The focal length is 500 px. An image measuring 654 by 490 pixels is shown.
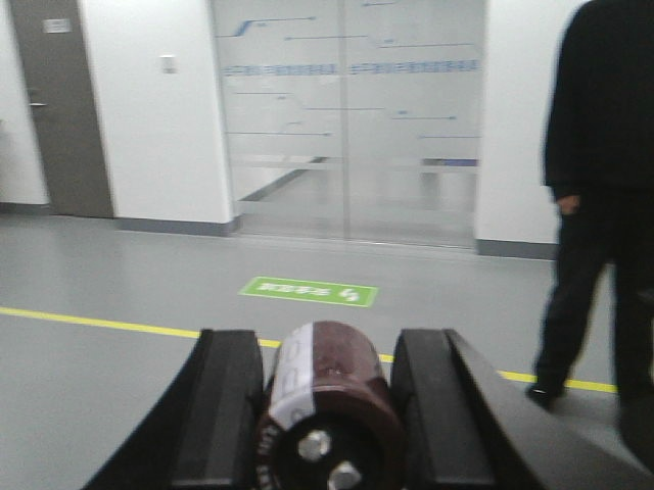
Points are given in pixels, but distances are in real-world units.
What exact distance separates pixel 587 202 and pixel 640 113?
710 mm

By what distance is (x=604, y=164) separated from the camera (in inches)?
77.08

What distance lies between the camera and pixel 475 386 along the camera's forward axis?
0.282 ft

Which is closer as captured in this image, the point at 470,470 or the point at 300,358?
the point at 470,470

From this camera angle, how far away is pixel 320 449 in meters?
0.088

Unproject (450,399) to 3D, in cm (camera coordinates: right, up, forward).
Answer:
(2.1, -3.0, 8.8)

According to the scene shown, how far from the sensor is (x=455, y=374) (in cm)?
9.3

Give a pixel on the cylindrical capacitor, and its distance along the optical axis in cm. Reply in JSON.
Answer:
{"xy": [332, 393], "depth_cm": 8.9}

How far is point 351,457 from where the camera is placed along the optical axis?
9.0cm

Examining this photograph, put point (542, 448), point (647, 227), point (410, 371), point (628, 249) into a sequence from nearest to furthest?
1. point (542, 448)
2. point (410, 371)
3. point (647, 227)
4. point (628, 249)

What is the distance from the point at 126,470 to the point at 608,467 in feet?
0.212

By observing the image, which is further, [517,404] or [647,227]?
[647,227]

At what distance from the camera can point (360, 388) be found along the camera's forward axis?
9.1 centimetres

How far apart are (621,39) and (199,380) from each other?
2029 millimetres

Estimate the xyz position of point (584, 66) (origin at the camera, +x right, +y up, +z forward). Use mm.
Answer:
(917, 576, 1813)

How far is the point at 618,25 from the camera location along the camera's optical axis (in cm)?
188.9

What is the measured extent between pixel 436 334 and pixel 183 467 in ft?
0.178

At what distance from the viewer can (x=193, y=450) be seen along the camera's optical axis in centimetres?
7.5
